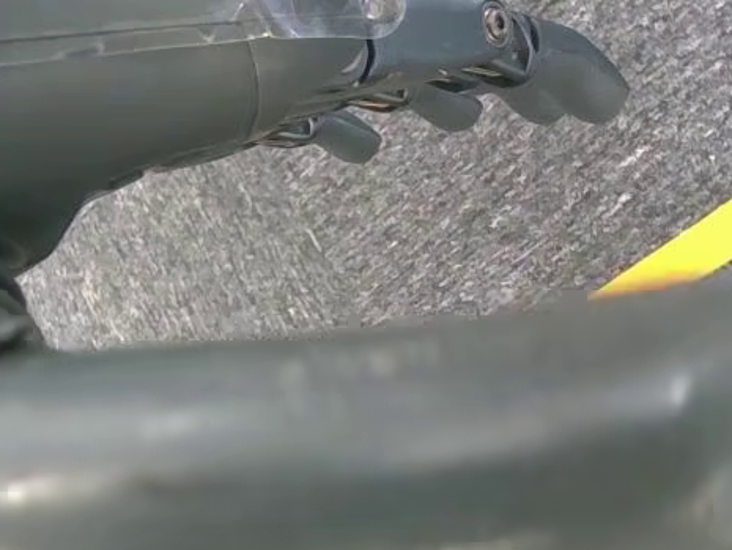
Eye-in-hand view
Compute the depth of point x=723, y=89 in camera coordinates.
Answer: Roughly 18.2 in
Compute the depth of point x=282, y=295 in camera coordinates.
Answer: Roughly 25.4 in
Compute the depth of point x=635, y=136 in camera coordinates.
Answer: Roughly 19.4 in
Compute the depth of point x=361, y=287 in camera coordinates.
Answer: Roughly 23.9 in
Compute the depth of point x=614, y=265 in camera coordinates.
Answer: Roughly 19.8 in
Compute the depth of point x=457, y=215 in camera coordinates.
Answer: Roughly 22.2 in
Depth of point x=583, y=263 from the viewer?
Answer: Roughly 20.2 in
